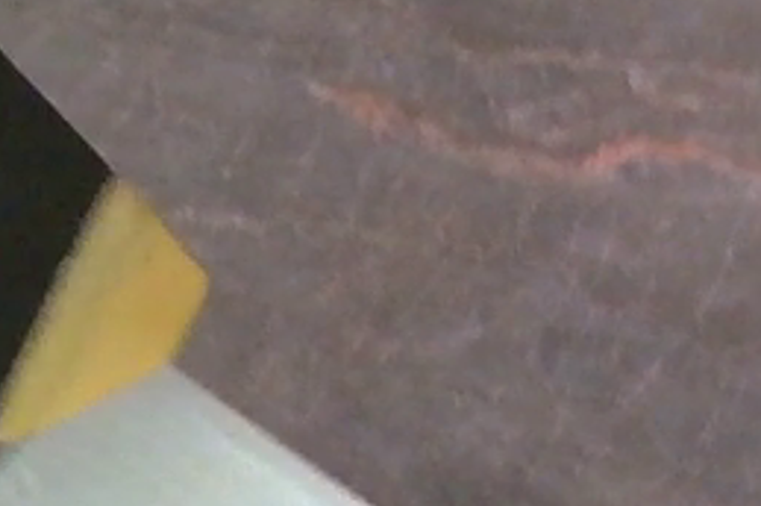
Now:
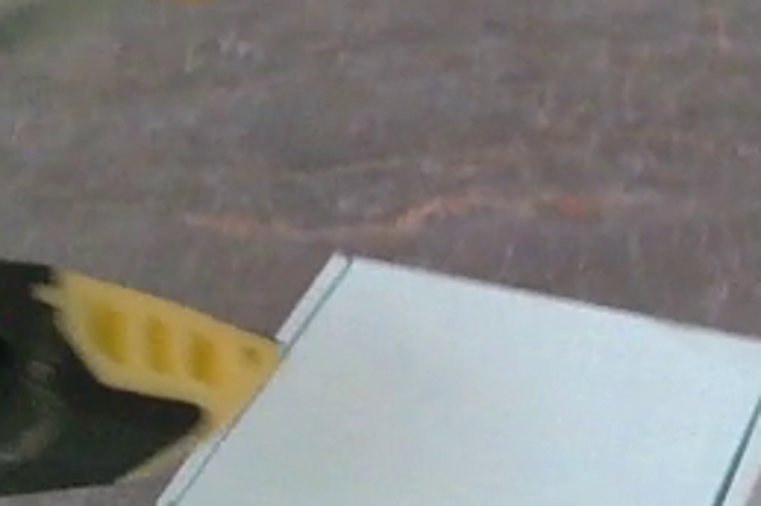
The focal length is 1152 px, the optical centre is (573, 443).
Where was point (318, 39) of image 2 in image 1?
out of view
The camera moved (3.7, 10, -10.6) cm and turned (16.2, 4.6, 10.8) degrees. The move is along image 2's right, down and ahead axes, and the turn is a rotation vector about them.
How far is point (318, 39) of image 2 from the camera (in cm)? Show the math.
In image 1: out of view, so can't triangulate
Depth ≈ 52.2 cm
